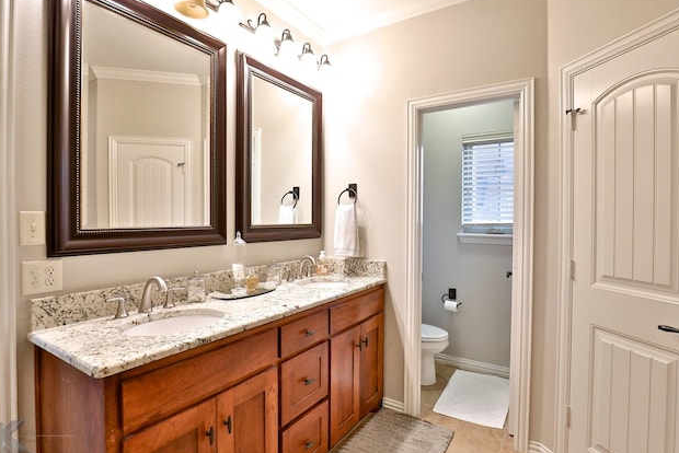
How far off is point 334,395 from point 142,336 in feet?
3.61

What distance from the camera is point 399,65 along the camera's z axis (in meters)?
2.35

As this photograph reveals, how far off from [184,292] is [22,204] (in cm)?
70

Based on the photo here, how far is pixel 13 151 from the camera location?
1.22 metres

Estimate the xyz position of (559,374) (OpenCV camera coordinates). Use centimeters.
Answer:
(111, 75, 179)

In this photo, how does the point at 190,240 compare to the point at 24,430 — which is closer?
the point at 24,430

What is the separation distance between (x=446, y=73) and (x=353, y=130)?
70cm

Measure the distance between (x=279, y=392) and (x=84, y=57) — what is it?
159 centimetres

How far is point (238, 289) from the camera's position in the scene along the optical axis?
75.6 inches

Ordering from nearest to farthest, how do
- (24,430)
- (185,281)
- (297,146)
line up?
1. (24,430)
2. (185,281)
3. (297,146)

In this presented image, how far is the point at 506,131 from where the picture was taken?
284 centimetres

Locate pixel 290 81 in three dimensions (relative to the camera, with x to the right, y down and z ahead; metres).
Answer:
(-0.32, -0.97, 2.38)

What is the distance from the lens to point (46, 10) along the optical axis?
1301 mm

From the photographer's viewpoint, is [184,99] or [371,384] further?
[371,384]

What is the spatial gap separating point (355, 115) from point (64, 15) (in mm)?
1640

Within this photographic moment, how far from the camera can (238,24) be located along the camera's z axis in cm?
200

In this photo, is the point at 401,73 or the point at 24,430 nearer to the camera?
the point at 24,430

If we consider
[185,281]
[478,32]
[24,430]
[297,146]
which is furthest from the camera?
[297,146]

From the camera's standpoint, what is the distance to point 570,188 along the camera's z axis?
1.73 metres

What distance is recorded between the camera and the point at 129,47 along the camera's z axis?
1.58 m

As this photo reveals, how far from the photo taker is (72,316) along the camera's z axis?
1.34 m

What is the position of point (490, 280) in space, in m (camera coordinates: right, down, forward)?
(1.23, 0.44, 2.90)

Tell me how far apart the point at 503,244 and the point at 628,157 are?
1427 millimetres
